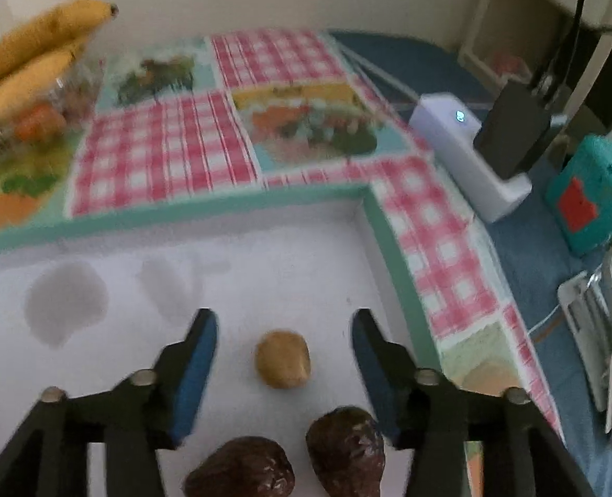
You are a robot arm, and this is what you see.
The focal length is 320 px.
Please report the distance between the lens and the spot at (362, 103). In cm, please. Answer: 26.8 cm
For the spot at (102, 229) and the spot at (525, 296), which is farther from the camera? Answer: the spot at (525, 296)
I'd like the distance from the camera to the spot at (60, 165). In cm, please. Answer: 18.7 cm
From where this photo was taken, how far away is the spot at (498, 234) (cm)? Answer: 21.3 cm
